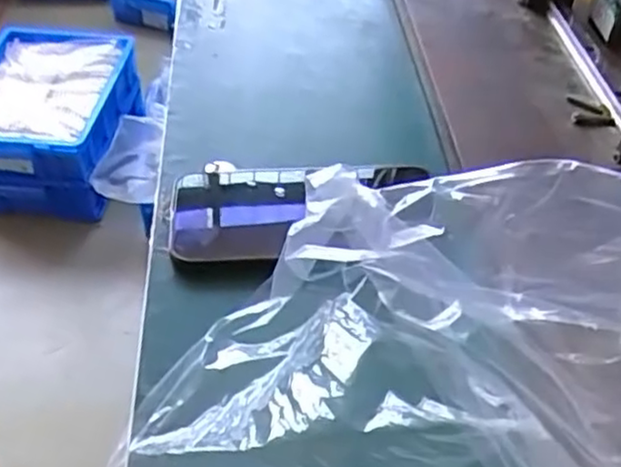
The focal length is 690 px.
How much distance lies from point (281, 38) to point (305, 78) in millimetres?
65

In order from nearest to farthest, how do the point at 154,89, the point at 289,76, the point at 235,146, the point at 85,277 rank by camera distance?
the point at 235,146 → the point at 289,76 → the point at 85,277 → the point at 154,89

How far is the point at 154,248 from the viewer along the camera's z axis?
40.0 centimetres

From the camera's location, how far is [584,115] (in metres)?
0.469

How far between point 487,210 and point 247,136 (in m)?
0.252

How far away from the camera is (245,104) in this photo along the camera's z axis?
20.14 inches

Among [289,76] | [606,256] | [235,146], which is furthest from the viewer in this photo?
[289,76]

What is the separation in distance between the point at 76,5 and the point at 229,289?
213.9 cm

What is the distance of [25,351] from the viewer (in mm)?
1310

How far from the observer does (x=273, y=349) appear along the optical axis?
1.086 ft

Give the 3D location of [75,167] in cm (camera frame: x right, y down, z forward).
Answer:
(-46.6, -13.1, 138.2)

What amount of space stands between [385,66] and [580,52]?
14.7 centimetres

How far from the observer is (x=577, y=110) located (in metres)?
0.471

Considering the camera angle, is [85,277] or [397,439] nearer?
[397,439]

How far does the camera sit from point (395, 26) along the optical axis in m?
0.579

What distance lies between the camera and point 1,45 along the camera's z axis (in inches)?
65.72

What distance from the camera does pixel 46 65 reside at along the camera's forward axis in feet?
5.185

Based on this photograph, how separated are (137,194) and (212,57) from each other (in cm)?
87.1

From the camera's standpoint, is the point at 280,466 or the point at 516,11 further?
the point at 516,11

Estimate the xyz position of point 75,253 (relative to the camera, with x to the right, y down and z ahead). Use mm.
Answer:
(-480, 41, 1428)

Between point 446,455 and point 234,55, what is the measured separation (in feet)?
1.293

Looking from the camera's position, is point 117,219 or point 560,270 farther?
point 117,219

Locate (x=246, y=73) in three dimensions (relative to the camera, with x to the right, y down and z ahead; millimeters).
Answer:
(-49, -125, 542)
